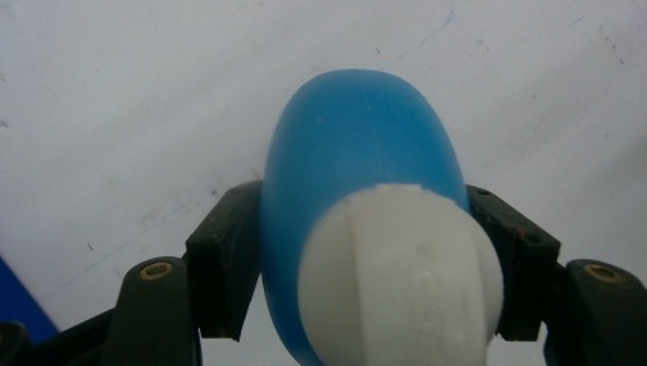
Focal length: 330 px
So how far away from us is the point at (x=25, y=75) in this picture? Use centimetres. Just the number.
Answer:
22.7
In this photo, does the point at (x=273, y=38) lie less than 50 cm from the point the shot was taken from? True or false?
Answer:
True.
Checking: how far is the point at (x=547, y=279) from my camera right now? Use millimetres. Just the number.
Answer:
70
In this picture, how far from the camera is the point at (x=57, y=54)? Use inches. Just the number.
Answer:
9.0
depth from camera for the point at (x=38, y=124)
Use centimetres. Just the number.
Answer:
22.8
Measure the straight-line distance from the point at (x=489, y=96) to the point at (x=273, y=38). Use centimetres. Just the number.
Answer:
16.3
